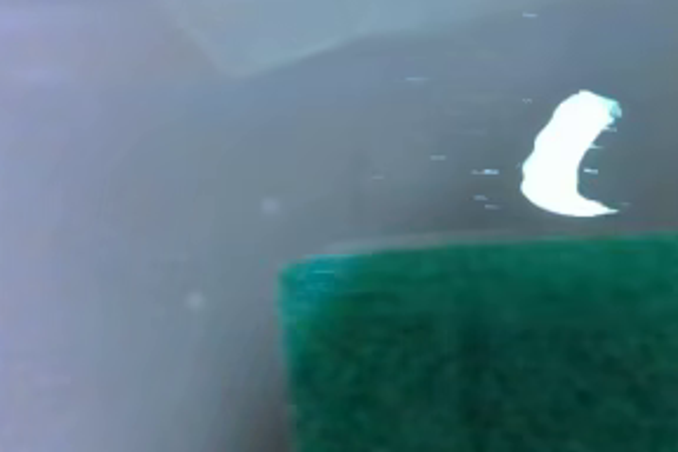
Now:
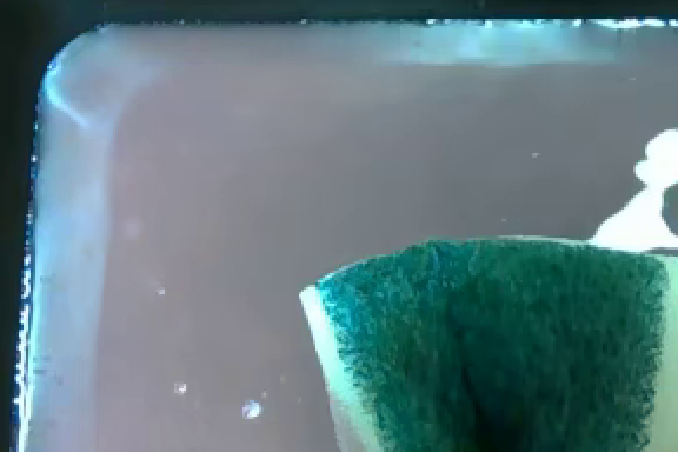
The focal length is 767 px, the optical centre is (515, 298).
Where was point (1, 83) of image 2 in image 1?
out of view
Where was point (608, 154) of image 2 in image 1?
[446, 59]
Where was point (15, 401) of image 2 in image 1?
out of view
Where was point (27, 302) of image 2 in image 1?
out of view
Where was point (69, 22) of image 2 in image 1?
out of view
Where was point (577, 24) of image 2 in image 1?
out of view
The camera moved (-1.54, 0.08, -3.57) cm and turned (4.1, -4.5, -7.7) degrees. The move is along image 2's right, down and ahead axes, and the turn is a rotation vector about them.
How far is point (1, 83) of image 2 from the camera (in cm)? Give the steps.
In image 1: out of view, so can't triangulate
Depth by eye ≈ 14.6 cm
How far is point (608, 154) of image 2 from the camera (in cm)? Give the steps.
In image 1: (446, 59)
Lens distortion: small
With the camera's turn undone = (446, 59) rotated by (-4.1, 4.5, 7.7) degrees = (535, 115)
Parallax in x = 535 - 608 = -73 px
Pixels from centre = 535 - 515 = 20 px
Depth = (focal length · move right - pixels from centre · move ahead) / parallax = (767 · (-1.54) - 20 · (-3.57)) / (-73) = (-1181.18 - (-71.4)) / (-73) = -1109.78 / (-73) = 15.2 cm
